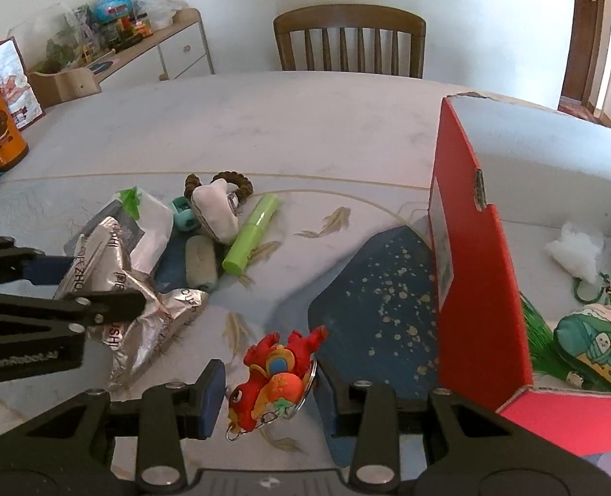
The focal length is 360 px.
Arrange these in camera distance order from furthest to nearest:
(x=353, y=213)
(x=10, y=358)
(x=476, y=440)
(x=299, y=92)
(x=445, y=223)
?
1. (x=299, y=92)
2. (x=353, y=213)
3. (x=445, y=223)
4. (x=10, y=358)
5. (x=476, y=440)

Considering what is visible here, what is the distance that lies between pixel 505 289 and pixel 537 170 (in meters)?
0.19

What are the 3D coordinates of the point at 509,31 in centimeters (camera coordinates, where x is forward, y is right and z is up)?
(91.1, 68.7, 72.6)

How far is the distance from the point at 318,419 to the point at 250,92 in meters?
0.48

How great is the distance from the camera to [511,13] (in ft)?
2.83

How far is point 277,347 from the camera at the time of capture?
0.14m

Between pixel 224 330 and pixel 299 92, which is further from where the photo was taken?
pixel 299 92

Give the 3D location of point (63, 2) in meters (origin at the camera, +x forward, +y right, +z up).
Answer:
(0.742, -0.700, 0.784)

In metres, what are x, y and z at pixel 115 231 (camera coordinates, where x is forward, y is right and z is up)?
(0.212, -0.122, 0.013)

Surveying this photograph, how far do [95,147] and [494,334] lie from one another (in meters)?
0.55

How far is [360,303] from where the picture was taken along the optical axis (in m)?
0.25

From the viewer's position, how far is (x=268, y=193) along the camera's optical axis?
34.2 centimetres

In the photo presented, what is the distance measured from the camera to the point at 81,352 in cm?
13.2

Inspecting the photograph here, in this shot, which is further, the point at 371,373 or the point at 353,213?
the point at 353,213

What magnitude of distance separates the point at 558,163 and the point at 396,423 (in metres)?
0.28

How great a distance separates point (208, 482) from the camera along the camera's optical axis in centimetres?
5.0

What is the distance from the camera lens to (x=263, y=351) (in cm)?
14.1

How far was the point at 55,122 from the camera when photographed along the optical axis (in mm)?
597

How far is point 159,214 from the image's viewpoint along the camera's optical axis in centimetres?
28.7

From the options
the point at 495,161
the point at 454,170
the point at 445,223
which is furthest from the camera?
the point at 495,161

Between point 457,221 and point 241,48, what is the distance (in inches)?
48.63

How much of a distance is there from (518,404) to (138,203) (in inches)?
11.40
